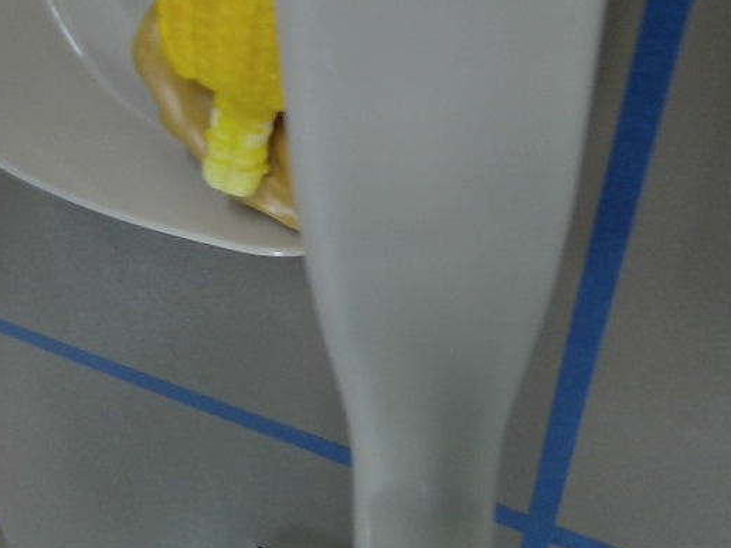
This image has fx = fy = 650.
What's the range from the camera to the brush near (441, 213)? About 4.3 in.
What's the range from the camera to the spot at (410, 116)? About 4.1 in.
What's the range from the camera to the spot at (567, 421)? About 8.7 in.
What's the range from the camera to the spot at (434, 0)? About 3.9 in.
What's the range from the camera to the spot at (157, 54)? About 7.3 in.
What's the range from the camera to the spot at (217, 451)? About 12.7 in.
